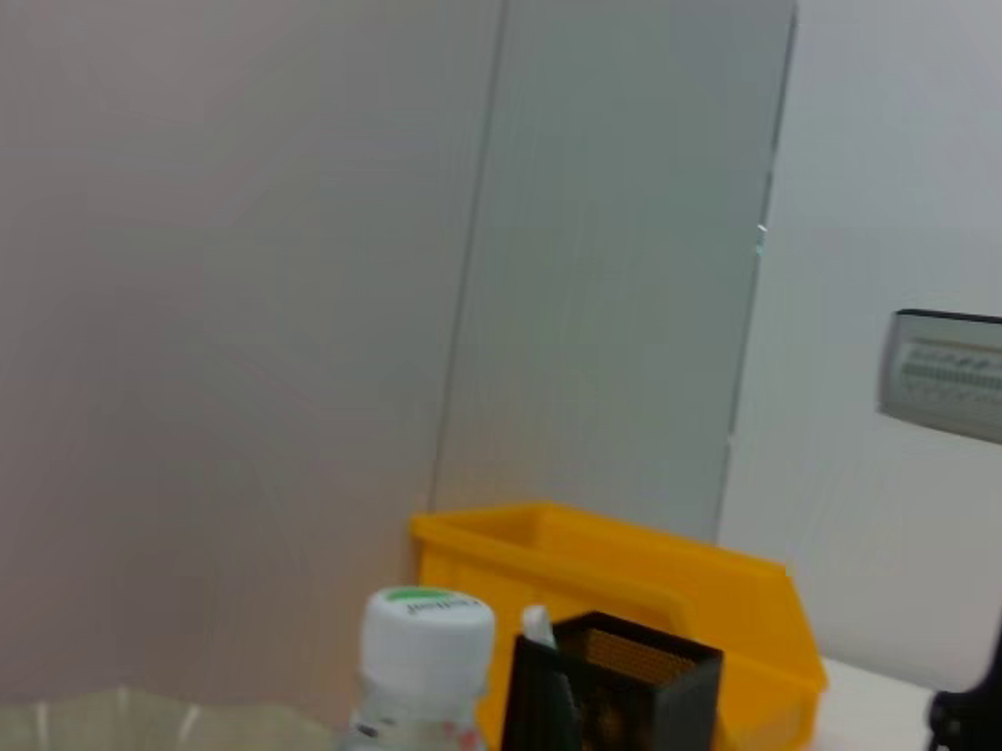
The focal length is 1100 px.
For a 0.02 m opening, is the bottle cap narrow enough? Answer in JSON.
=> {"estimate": false}
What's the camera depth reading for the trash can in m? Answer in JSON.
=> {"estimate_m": 0.702}
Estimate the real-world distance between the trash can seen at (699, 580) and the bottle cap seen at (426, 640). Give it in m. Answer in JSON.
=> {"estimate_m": 0.473}
